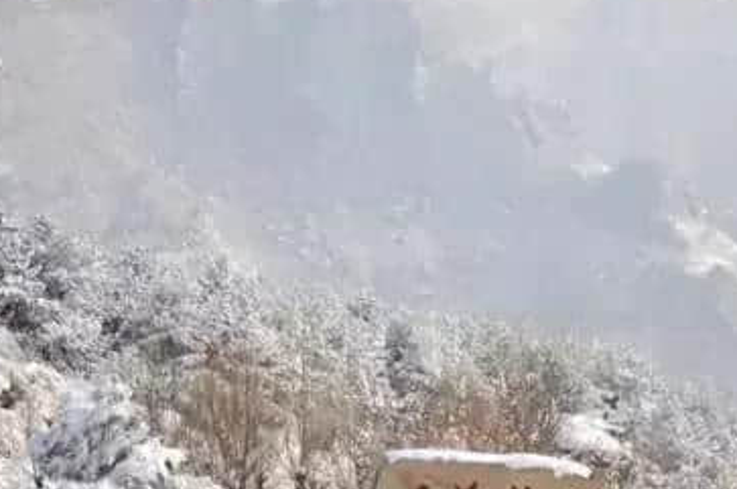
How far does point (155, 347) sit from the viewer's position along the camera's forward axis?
26.3 m

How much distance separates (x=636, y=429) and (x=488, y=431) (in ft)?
60.3

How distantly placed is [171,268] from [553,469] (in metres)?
33.1

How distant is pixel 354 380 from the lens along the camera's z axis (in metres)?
25.3

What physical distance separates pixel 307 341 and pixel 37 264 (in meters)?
8.96

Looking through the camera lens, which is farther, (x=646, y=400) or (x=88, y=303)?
(x=646, y=400)

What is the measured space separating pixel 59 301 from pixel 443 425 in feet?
41.2

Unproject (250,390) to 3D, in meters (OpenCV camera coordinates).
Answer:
(-1.81, 2.27, 15.62)

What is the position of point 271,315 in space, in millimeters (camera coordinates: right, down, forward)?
(-3703, 2740, 38652)

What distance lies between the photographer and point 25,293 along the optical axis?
911 inches

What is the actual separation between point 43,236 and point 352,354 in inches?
385

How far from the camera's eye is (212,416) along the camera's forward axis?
15197 mm

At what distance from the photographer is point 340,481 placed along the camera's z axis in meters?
16.9

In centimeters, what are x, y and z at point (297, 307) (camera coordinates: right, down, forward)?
(-307, 276, 4393)

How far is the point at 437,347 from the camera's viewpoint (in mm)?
33461

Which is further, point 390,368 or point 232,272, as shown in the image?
point 232,272

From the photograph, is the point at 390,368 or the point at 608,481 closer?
the point at 608,481

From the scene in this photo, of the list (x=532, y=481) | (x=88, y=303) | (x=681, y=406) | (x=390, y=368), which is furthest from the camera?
(x=681, y=406)

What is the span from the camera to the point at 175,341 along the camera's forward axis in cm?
2675

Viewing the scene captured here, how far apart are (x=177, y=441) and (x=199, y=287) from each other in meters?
20.0

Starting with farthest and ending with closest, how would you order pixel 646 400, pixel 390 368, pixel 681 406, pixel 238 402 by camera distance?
pixel 681 406, pixel 646 400, pixel 390 368, pixel 238 402

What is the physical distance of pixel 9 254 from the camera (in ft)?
79.6

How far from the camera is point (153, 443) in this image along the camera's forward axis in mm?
8033
